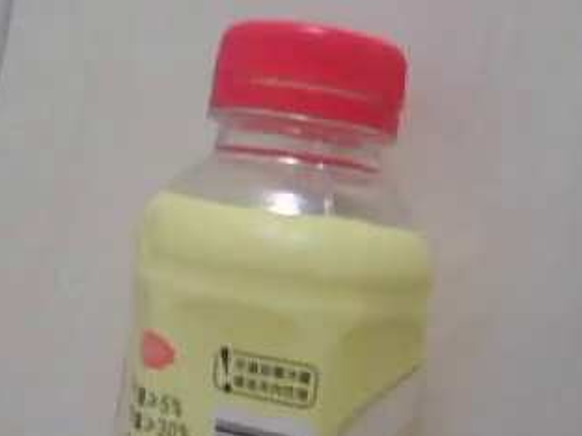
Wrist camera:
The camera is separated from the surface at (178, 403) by 6.7 inches.
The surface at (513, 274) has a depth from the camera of 8.2 inches.
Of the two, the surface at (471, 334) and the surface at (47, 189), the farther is the surface at (47, 189).
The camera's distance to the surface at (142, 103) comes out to 9.9 inches.
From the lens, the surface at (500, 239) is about 8.2 inches away.
